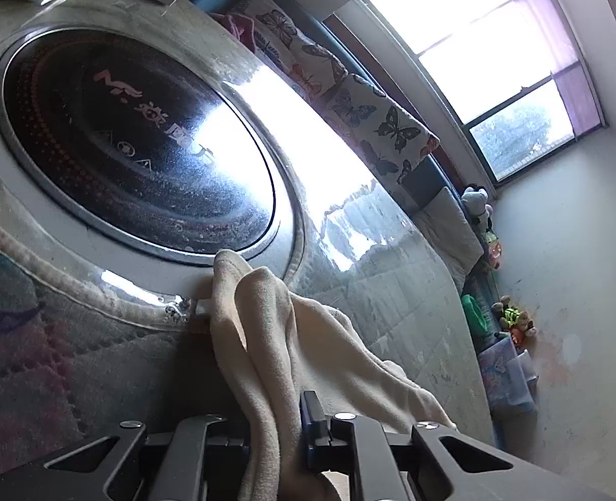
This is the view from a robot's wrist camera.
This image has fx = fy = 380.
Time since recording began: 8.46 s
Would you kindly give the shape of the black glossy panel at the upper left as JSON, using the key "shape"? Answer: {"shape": "round"}
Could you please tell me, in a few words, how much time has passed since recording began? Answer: 8.46 s
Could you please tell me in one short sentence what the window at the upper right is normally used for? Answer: It lets daylight and fresh air into the room.
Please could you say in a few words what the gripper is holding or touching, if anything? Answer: A cream-coloured piece of fabric
how far away is the cream cloth at pixel <277, 318> from the round black hob at pixel <133, 145> Answer: Roughly 137 mm.
Give the depth of the round black hob at pixel <133, 145> relative to the camera. Answer: Roughly 200 mm.
